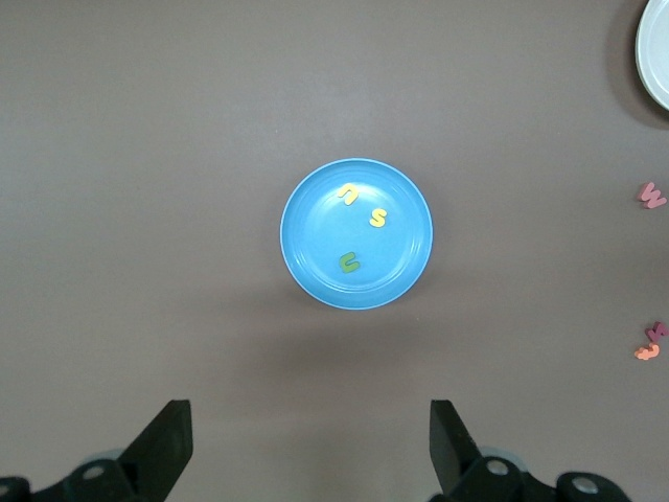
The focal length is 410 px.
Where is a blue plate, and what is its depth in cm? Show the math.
Position in the image: (356, 222)
Opposite edges: (280, 233), (432, 233)
Size in the image = 432 - 280 = 152 px
True size ~ 19.7 cm
Distance = focal length * true size / size in the image = 410 * 19.7 / 152 = 53.1 cm
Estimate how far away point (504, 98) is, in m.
0.523
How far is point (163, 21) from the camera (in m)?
0.508
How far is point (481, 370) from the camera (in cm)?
57.9
